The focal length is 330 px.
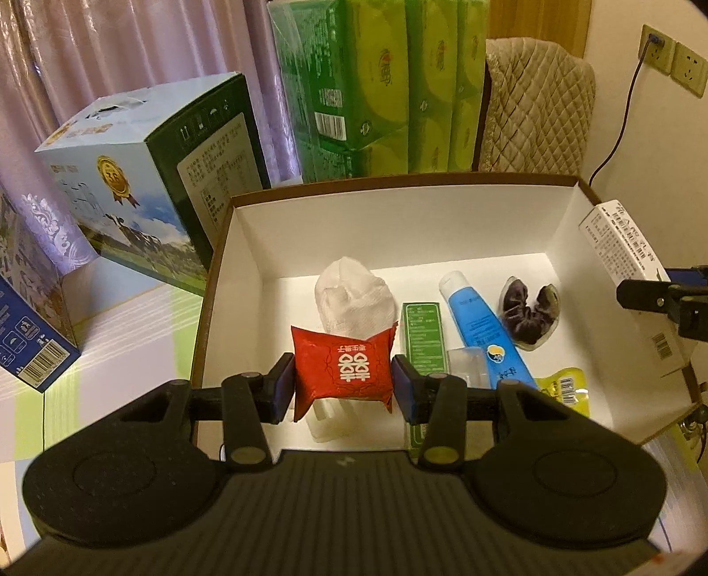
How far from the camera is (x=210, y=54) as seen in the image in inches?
33.90

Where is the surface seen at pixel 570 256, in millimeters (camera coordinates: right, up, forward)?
(244, 27, 300)

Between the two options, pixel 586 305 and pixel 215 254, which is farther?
pixel 586 305

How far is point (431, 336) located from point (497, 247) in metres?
0.162

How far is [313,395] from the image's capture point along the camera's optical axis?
135 mm

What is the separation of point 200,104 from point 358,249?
0.649ft

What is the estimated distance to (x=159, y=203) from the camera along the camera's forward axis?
0.750 ft

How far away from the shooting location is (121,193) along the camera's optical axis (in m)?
0.239

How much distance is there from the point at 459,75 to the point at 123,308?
0.482m

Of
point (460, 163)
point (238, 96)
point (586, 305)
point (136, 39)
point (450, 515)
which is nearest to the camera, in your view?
point (450, 515)

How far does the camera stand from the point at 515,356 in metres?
0.262

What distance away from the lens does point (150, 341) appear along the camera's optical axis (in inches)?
12.26

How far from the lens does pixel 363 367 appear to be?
0.466ft

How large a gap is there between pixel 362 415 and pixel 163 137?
0.266 m

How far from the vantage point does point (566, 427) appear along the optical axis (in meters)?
0.060

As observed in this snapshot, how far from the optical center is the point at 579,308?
288 millimetres

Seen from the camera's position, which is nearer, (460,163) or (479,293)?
(479,293)

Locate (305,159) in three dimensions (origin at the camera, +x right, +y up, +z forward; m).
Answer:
(-0.041, 0.124, 0.317)

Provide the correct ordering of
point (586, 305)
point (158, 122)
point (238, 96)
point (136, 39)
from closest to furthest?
1. point (158, 122)
2. point (238, 96)
3. point (586, 305)
4. point (136, 39)

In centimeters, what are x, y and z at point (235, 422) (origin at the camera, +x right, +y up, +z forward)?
(-2.7, -3.4, 7.3)

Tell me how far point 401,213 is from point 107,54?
115.1 cm

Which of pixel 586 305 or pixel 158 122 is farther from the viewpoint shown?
pixel 586 305

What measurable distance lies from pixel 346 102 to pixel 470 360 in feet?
0.721
